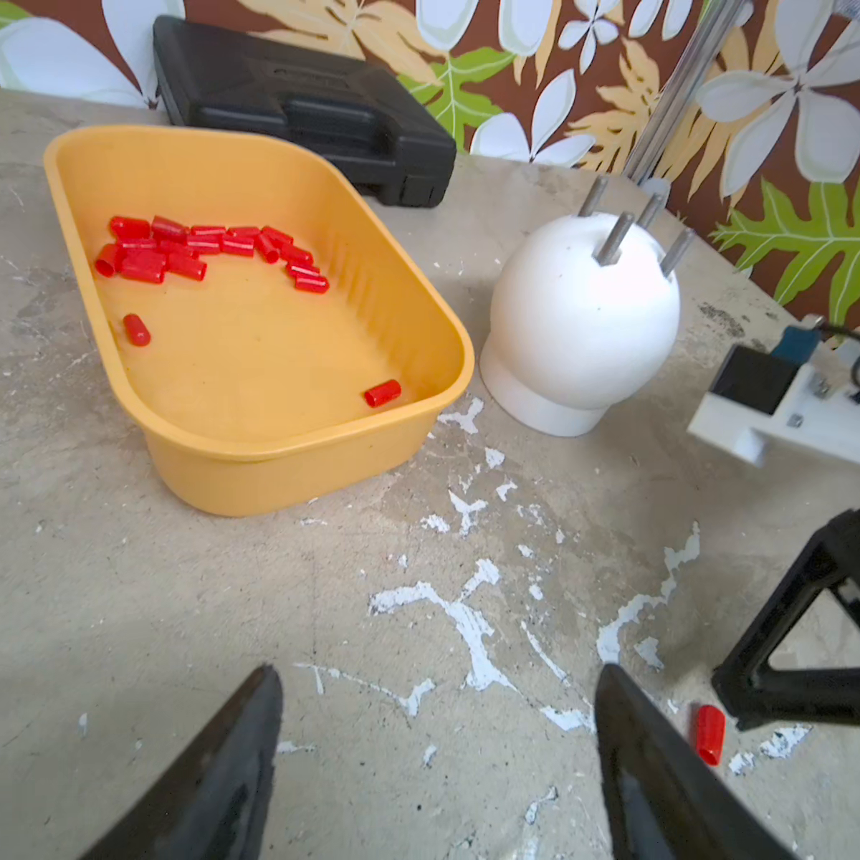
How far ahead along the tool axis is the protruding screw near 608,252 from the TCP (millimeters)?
211mm.
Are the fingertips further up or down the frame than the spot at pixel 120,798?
Up.
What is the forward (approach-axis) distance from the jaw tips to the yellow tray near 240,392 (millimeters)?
184mm.
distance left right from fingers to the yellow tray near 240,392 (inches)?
4.4in to the left.
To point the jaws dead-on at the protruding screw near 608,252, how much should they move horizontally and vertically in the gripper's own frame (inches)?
3.5in to the right, then 1.8in up.
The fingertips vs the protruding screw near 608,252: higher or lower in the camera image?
Lower.
